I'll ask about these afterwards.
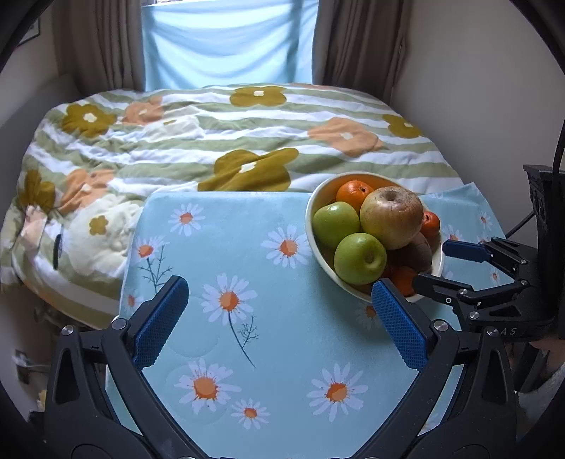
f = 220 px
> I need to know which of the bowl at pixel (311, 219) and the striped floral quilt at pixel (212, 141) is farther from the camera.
striped floral quilt
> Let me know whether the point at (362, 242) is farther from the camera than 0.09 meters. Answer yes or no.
yes
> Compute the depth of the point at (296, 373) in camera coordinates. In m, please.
0.175
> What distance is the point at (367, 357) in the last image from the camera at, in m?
0.185
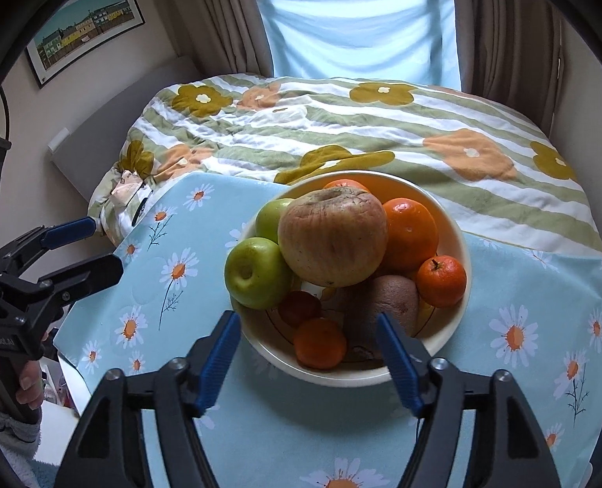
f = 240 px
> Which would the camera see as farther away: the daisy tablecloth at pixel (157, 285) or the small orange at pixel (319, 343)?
daisy tablecloth
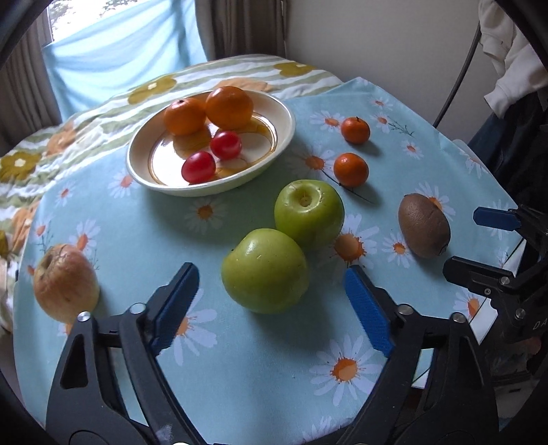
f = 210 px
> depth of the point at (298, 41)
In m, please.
1.016
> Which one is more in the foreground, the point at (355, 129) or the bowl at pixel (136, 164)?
bowl at pixel (136, 164)
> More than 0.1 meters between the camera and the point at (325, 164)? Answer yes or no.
yes
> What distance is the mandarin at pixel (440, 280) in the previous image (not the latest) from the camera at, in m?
0.138
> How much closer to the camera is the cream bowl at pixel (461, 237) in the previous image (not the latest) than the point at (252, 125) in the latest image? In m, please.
0.090
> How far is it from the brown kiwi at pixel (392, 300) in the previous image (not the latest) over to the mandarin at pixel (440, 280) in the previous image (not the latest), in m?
0.036
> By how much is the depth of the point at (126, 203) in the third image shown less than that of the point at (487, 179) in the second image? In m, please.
0.250
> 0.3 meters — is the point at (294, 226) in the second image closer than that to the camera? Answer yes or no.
yes
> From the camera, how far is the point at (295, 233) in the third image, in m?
0.140
